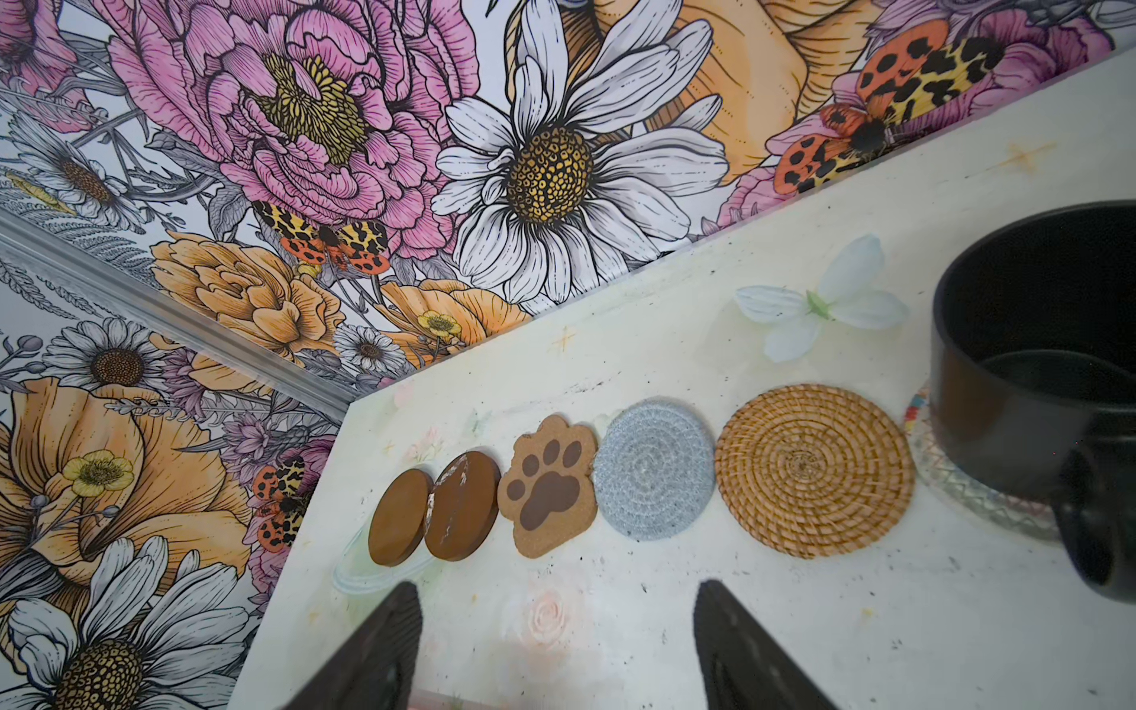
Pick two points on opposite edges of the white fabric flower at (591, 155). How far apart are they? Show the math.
Physical size ≈ 27.2 cm
Edge pixels: (439, 155), (724, 155)
Size in pixels = 724 − 439 = 285 px
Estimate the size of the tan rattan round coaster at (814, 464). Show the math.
Physical size ≈ 10.3 cm
Edge pixels: (800, 384), (829, 555)
Size in pixels = √((829 − 800)² + (555 − 384)²) = 173 px
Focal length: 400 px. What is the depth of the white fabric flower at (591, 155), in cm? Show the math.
Depth = focal length × physical size ÷ size in pixels = 400 × 27.2 ÷ 285 = 38.2 cm
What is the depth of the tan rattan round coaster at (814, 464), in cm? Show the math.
Depth = focal length × physical size ÷ size in pixels = 400 × 10.3 ÷ 173 = 23.8 cm
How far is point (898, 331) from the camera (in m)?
0.261
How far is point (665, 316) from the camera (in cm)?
39.0
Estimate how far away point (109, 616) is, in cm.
52.1
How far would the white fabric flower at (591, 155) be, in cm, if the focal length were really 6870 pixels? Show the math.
Depth = focal length × physical size ÷ size in pixels = 6870 × 27.2 ÷ 285 = 655.7 cm
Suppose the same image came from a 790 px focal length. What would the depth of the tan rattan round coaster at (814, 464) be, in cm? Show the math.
Depth = focal length × physical size ÷ size in pixels = 790 × 10.3 ÷ 173 = 47.0 cm
